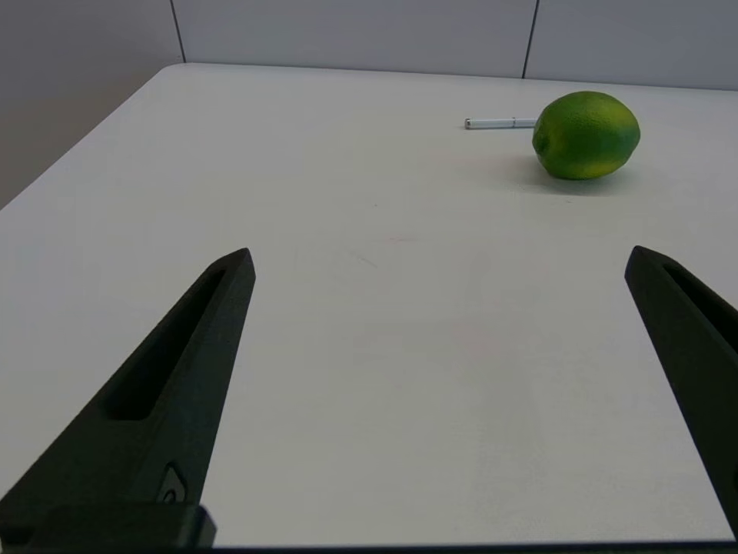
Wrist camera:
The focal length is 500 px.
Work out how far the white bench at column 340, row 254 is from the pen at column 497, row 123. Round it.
roughly 25 centimeters

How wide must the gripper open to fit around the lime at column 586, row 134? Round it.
roughly 8 centimeters

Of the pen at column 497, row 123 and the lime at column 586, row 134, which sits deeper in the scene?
the pen

